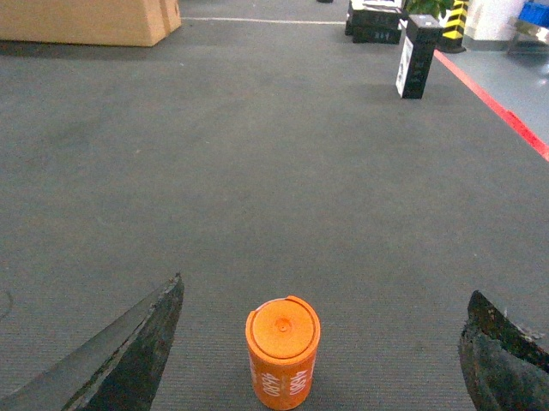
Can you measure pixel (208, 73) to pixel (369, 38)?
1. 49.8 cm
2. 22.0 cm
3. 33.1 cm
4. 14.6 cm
1

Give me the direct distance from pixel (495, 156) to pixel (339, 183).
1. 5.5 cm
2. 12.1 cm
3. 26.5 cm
3

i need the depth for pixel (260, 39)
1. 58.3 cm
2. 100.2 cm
2

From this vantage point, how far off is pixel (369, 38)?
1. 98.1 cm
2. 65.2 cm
1

